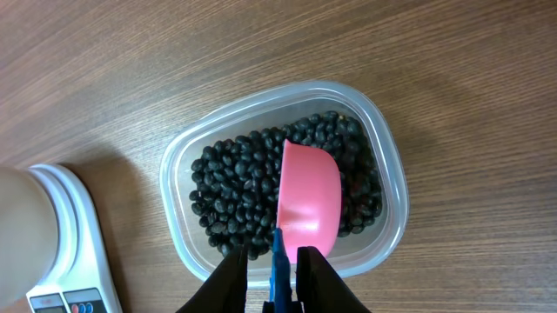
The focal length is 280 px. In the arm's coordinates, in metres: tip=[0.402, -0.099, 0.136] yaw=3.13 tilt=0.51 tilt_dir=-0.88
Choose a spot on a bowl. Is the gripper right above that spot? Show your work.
Bowl: at (275, 107)
Where the gripper would land: (336, 190)
Offset right in the picture ≈ -0.030 m
Offset up in the picture ≈ 0.062 m
Picture right, in the arm's axes = (cos(yaw), sin(yaw)) = (cos(3.13), sin(3.13)) = (-1.000, 0.012)
Picture up, in the arm's axes = (-sin(yaw), cos(yaw)) = (-0.012, -1.000)
Move = offset right × picture right + offset up × picture up = -0.030 × (-1.000, 0.012) + 0.062 × (-0.012, -1.000) = (0.029, -0.062) m
Target = tip + move = (0.402, -0.099) + (0.029, -0.062) = (0.431, -0.161) m
Distance to move = √(0.029² + (-0.062)²) = 0.068 m
Lined up (within 0.02 m)? 0.068 ≥ 0.02, so no
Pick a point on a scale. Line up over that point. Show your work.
Scale: at (74, 290)
Where the gripper would land: (336, 190)
Offset right in the picture ≈ -0.303 m
Offset up in the picture ≈ -0.138 m
Picture right, in the arm's axes = (cos(yaw), sin(yaw)) = (cos(3.13), sin(3.13)) = (-1.000, 0.012)
Picture up, in the arm's axes = (-sin(yaw), cos(yaw)) = (-0.012, -1.000)
Move = offset right × picture right + offset up × picture up = -0.303 × (-1.000, 0.012) + (-0.138) × (-0.012, -1.000) = (0.305, 0.134) m
Target = tip + move = (0.402, -0.099) + (0.305, 0.134) = (0.707, 0.035) m
Distance to move = √(0.305² + 0.134²) = 0.333 m
Lined up to begin with (within 0.02 m)? 0.333 ≥ 0.02, so no
